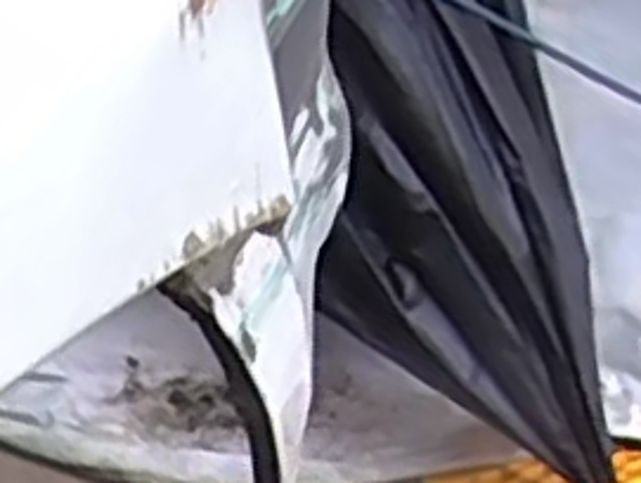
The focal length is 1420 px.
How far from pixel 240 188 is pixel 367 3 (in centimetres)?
100.6

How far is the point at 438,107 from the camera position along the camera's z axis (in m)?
1.226

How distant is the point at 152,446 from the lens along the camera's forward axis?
142.6 cm

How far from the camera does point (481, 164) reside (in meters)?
1.246

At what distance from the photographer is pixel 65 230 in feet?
0.639

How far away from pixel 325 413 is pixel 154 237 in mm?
1322

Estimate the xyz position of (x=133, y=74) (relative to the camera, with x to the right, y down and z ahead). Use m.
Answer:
(-0.027, -0.024, 0.205)

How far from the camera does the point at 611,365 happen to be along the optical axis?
1505 mm

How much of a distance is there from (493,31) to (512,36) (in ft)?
0.064

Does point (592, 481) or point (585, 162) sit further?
point (585, 162)

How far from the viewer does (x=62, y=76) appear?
0.197 meters

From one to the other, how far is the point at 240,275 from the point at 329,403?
1.038 meters

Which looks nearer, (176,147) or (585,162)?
(176,147)

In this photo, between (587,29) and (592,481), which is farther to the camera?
(587,29)

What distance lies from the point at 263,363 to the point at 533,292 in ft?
2.387

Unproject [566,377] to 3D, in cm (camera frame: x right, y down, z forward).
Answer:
(21.8, 12.0, 124.3)

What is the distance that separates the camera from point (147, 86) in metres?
0.207

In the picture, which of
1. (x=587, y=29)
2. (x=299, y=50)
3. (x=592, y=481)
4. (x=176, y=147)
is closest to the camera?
(x=176, y=147)

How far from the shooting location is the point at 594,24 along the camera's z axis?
1.446 metres

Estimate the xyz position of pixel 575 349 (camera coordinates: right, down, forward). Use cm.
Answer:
(22.5, 9.5, 123.8)

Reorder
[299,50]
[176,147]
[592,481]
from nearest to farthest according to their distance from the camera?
[176,147], [299,50], [592,481]

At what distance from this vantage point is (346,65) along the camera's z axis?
1220 millimetres

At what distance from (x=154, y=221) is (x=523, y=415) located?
108.7 centimetres
